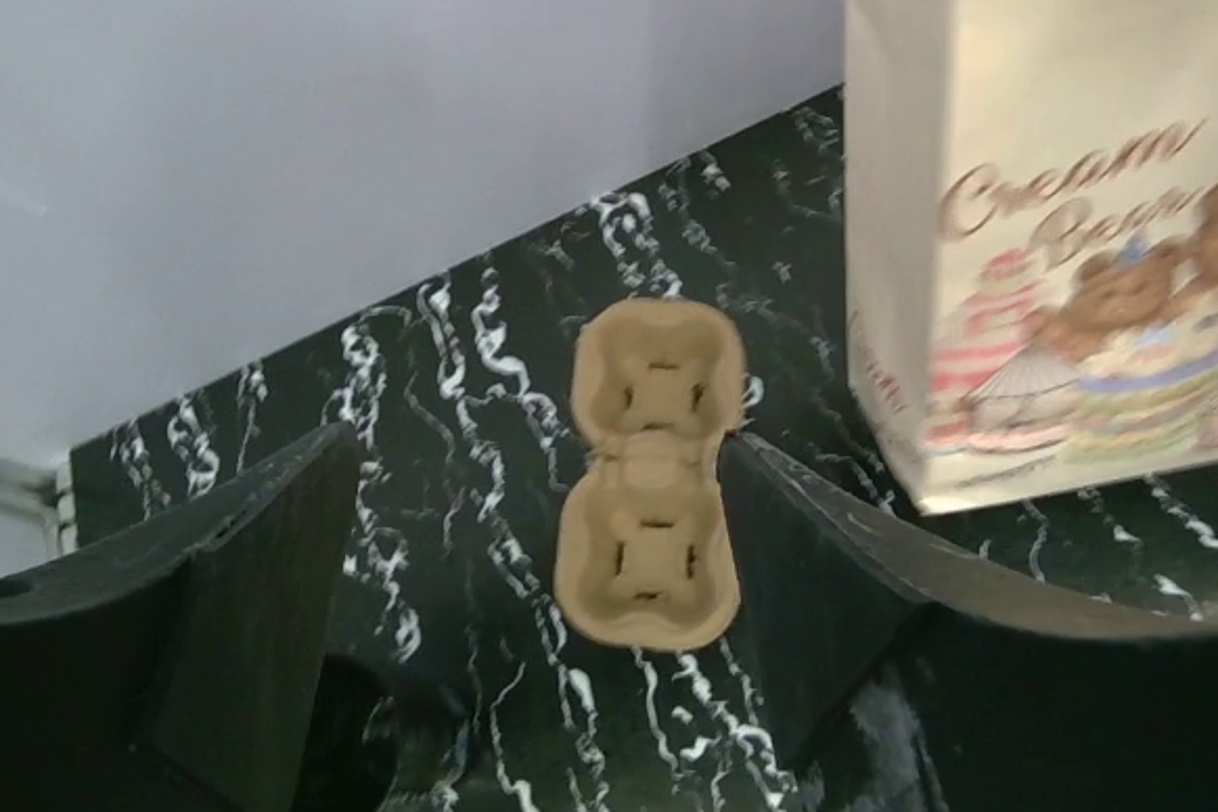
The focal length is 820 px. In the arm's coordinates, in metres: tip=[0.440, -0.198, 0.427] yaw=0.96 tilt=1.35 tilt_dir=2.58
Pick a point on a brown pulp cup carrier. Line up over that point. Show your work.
Brown pulp cup carrier: pixel (653, 474)
Spot straight below the gripper: (699, 673)
Offset right in the image ≈ -0.015 m
Offset up in the image ≈ 0.107 m
Image right, in the arm's axes = (cos(yaw), sin(yaw)) = (cos(0.96), sin(0.96)) = (0.574, 0.819)
Image up, in the arm's axes = (-sin(yaw), cos(yaw)) = (-0.819, 0.574)
Move = offset right · image right + offset up · image up = -0.015 · (0.574, 0.819) + 0.107 · (-0.819, 0.574) = (-0.096, 0.049) m
Target = tip + move = (0.440, -0.198) + (-0.096, 0.049) = (0.344, -0.149) m
Length of the move = √((-0.096)² + 0.049²) = 0.108 m
Lined up already (within 0.02 m)? 0.108 ≥ 0.02, so no
